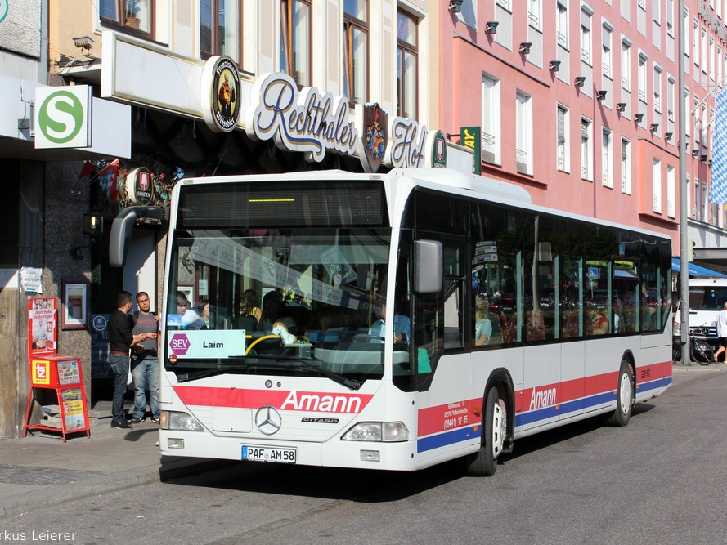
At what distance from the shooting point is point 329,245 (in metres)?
8.69

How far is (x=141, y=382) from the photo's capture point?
13.4 meters

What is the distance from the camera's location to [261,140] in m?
16.2

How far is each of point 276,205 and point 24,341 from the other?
482cm

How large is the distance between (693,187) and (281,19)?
1416 inches

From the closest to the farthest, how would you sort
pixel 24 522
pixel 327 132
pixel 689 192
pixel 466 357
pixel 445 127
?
pixel 24 522
pixel 466 357
pixel 327 132
pixel 445 127
pixel 689 192

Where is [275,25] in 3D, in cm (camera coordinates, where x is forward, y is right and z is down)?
(1729, -146, -413)

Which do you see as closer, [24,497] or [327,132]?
[24,497]

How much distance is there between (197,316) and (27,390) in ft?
13.9

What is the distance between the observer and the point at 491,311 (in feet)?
33.5

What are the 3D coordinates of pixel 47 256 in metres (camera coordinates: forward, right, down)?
(12.54, -3.83, -0.20)

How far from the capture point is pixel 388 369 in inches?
332

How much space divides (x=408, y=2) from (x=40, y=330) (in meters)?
12.7

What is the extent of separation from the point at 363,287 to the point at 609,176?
95.4 feet

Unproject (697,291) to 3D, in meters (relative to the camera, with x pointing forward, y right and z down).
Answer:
(31.05, 10.03, 0.57)

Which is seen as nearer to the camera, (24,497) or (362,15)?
(24,497)

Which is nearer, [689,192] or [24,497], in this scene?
[24,497]

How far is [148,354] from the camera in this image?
1330cm

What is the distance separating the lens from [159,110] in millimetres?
13890

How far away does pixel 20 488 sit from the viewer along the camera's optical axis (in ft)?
29.5

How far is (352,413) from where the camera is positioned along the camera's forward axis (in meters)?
8.45

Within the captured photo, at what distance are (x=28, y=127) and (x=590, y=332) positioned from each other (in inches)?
282

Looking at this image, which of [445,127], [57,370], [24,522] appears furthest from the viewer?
[445,127]
